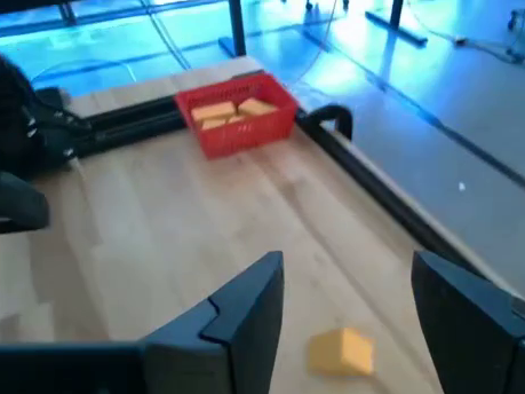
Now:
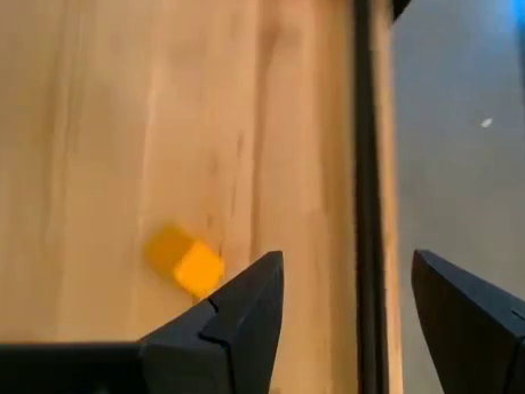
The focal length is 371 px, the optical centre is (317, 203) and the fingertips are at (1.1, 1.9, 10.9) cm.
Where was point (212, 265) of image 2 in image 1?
[360, 342]
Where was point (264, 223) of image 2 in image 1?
[374, 299]
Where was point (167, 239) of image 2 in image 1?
[318, 344]
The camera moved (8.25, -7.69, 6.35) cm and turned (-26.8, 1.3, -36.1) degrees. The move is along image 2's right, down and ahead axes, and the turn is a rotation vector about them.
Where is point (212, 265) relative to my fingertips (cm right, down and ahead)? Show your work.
In image 1: (360, 342)
Lens distortion: small
Without the rotation = (360, 342) rotated by (26.8, -1.3, 36.1) degrees = (317, 169)
Parallax in x = 317 - 212 = 105 px
Pixels from centre = 317 - 317 = 0 px
Depth = (focal length * move right - pixels from centre * move ahead) / parallax = (371 * 8.25 - 0 * 6.35) / 105 = (3060.75 - 0) / 105 = 3060.75 / 105 = 29.1 cm
Right of the camera = (x - centre x) * depth / focal length = (212 - 317) * 29.1 / 371 = -8.2 cm
Down from the camera = (y - centre y) * depth / focal length = (265 - 203) * 29.1 / 371 = 4.9 cm
From the fingertips = (right, down, depth) - fingertips = (-8.2, 4.9, 29.1) - (1.1, 1.9, 10.9) = (-9.3, 3.0, 18.2) cm
Is that point where the fingertips would close? no
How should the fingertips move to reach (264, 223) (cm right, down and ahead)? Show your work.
In image 1: (374, 299)
Lens distortion: small
Without the rotation = (374, 299) rotated by (26.8, -1.3, 36.1) degrees = (352, 146)
Parallax in x = 352 - 264 = 88 px
Pixels from centre = 352 - 317 = 35 px
Depth = (focal length * move right - pixels from centre * move ahead) / parallax = (371 * 8.25 - 35 * 6.35) / 88 = (3060.75 - 222.25) / 88 = 2838.5 / 88 = 32.3 cm
Right of the camera = (x - centre x) * depth / focal length = (264 - 317) * 32.3 / 371 = -4.6 cm
Down from the camera = (y - centre y) * depth / focal length = (223 - 203) * 32.3 / 371 = 1.7 cm
From the fingertips = (right, down, depth) - fingertips = (-4.6, 1.7, 32.3) - (1.1, 1.9, 10.9) = (-5.7, -0.2, 21.4) cm
Is that point where the fingertips would close? no
